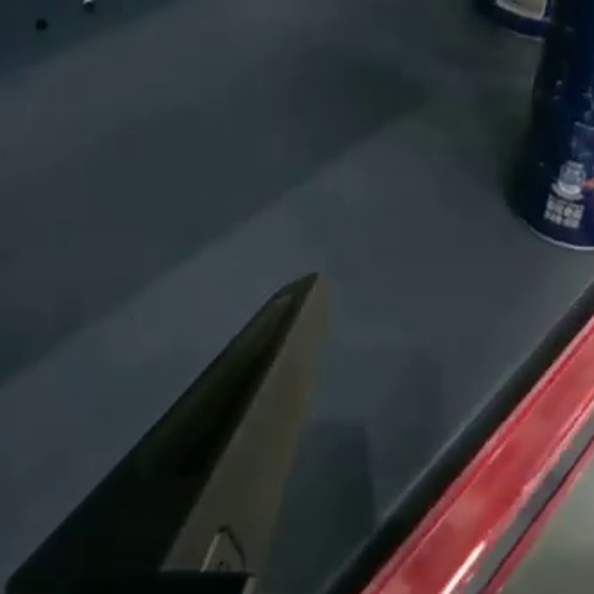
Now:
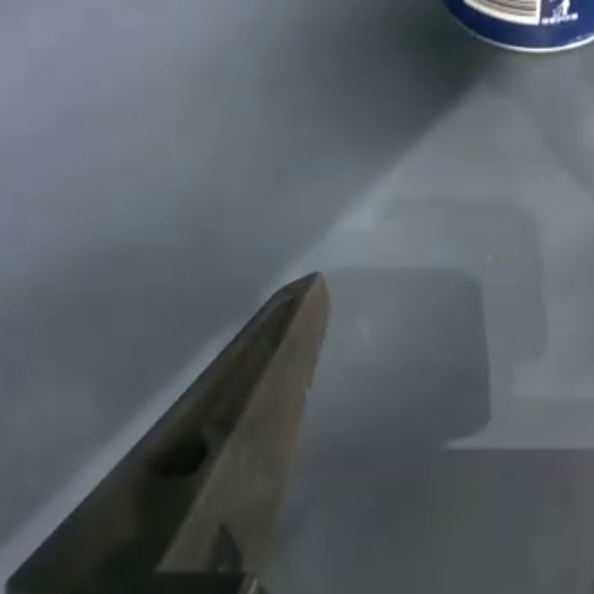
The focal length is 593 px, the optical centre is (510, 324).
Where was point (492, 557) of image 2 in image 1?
[399, 321]
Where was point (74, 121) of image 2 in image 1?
[160, 98]
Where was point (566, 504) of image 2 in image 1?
[443, 300]
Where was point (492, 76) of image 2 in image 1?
[419, 99]
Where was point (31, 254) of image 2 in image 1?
[131, 162]
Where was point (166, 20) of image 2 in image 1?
[220, 52]
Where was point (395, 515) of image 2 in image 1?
[346, 300]
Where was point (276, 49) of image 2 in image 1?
[289, 73]
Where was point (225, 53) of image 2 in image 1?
[257, 72]
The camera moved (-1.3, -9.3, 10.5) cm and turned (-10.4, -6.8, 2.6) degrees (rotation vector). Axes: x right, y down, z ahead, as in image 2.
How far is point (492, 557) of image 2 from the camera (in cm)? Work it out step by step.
Match in image 1: (399, 321)
Lens distortion: small
Corrected for the turn = (399, 321) rotated by (10.4, 6.8, -2.6) degrees = (467, 216)
Shift in y = 216 - 557 = -341 px
Pixels from centre = 216 - 324 = -108 px
Depth = (focal length * move down - pixels from centre * move ahead) / shift = (593 * (-9.3) - (-108) * 10.5) / (-341) = (-5514.9 - (-1134)) / (-341) = -4380.9 / (-341) = 12.8 cm
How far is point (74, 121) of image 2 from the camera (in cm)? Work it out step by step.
Match in image 1: (160, 98)
Lens distortion: small
Corrected for the turn = (160, 98) rotated by (10.4, 6.8, -2.6) degrees = (212, -1)
Shift in x = 212 - 74 = 138 px
Pixels from centre = 212 - 510 = -298 px
Depth = (focal length * move right - pixels from centre * move ahead) / shift = (593 * (-1.3) - (-298) * 10.5) / 138 = (-770.9 - (-3129)) / 138 = 2358.1 / 138 = 17.1 cm
